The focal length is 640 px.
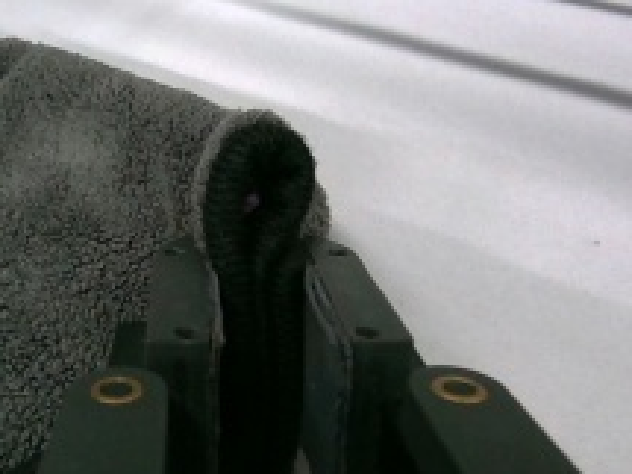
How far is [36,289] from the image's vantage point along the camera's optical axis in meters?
0.107

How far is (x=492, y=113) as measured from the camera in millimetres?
133

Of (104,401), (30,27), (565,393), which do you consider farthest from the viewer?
(30,27)

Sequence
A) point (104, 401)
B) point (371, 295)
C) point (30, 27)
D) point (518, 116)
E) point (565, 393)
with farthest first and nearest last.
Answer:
1. point (30, 27)
2. point (518, 116)
3. point (565, 393)
4. point (371, 295)
5. point (104, 401)

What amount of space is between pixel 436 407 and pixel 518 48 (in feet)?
0.307

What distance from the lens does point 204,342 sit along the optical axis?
0.237ft

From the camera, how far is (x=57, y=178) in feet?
0.410

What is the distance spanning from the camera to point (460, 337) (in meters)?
0.115

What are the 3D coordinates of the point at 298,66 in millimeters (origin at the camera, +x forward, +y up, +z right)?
(152, 40, -5)

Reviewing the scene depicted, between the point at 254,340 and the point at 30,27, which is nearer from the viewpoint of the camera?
the point at 254,340

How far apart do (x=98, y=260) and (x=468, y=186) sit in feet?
0.230

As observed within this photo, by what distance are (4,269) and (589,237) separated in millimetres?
104

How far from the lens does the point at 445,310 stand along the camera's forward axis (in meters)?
0.118

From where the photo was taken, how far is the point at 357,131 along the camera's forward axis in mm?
139

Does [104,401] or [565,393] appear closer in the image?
[104,401]

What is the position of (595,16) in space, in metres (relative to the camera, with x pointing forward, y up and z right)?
(0.138, 0.043, 0.053)

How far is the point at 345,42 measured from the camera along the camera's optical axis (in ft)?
0.496

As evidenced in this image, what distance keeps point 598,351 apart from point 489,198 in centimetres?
3.2

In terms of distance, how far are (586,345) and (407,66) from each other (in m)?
0.068

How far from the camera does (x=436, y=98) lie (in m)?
0.138

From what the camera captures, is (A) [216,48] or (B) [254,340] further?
(A) [216,48]

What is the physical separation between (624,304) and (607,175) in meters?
0.024

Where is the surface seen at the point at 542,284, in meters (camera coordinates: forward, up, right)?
(0.116, -0.008, 0.037)
